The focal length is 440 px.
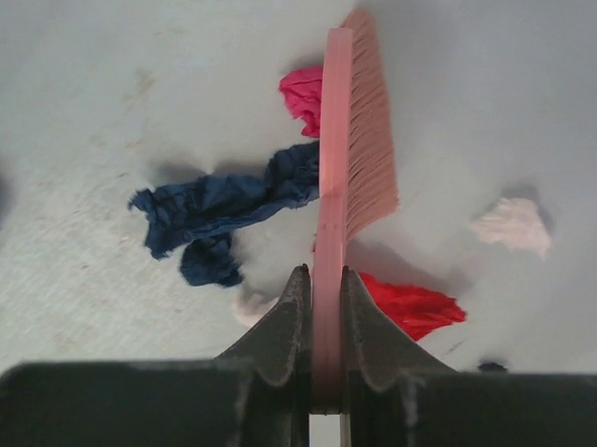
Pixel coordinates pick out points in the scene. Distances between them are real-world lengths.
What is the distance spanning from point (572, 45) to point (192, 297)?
279 millimetres

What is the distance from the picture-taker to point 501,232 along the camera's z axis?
0.292 m

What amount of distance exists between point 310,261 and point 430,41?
0.148 meters

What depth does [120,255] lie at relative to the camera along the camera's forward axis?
264mm

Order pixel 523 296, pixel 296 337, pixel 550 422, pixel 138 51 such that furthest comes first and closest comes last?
pixel 523 296, pixel 138 51, pixel 296 337, pixel 550 422

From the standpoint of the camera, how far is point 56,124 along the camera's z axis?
23.0 cm

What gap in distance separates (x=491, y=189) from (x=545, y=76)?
75mm

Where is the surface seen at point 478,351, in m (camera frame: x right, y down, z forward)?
(0.144, 0.103, 0.336)

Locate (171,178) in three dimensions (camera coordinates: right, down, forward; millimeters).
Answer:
(-70, -25, 249)

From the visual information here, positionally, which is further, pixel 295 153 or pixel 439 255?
pixel 439 255

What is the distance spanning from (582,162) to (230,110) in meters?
0.233

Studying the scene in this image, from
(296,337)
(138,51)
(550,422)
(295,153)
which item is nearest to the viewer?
(550,422)

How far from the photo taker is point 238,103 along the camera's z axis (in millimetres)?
237

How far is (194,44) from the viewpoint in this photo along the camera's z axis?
223mm

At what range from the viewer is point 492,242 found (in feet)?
0.967

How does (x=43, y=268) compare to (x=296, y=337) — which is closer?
(x=296, y=337)

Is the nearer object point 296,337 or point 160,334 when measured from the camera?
point 296,337

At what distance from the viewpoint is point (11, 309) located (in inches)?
10.61

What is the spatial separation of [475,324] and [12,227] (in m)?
0.311

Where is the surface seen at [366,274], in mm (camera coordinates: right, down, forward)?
(43, 32, 268)

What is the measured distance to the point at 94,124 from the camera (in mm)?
232

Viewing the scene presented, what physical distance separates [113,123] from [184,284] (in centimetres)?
10.3

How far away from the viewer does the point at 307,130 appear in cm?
24.4
